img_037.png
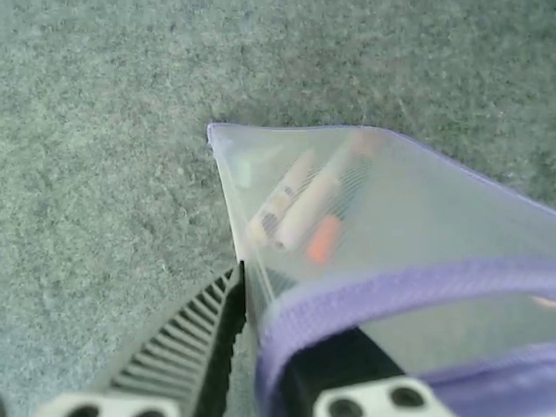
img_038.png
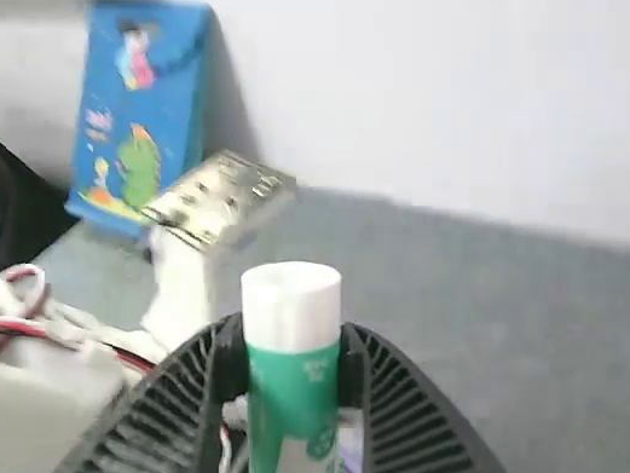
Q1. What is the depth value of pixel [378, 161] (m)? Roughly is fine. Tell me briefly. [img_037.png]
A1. 0.25 m or so.

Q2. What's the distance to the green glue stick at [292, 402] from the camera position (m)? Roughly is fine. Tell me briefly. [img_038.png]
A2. About 0.12 m from the camera.

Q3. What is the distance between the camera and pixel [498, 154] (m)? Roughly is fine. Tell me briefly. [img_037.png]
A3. About 0.29 m.

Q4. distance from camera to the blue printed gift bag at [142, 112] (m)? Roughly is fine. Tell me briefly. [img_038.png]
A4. The blue printed gift bag at [142, 112] sits about 0.66 m away.

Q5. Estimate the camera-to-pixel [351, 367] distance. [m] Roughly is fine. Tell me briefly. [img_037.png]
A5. Its depth is about 0.09 m.

